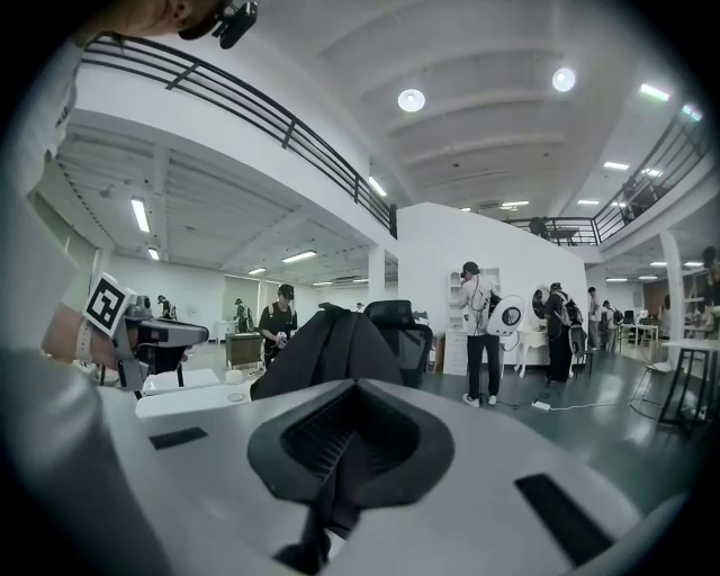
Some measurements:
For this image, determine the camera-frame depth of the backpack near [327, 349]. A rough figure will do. Estimated at 0.3 metres.
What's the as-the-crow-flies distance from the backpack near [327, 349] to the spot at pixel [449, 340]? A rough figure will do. Looks like 2.9 metres.
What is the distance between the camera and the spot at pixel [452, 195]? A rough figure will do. 6.0 metres, roughly.
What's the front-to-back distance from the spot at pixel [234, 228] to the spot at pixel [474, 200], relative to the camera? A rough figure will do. 3.3 metres.
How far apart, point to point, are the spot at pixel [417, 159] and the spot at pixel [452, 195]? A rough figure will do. I'd say 2.4 metres.
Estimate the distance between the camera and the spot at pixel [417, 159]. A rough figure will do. Around 4.5 metres.
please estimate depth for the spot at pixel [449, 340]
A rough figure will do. 2.6 metres, roughly.
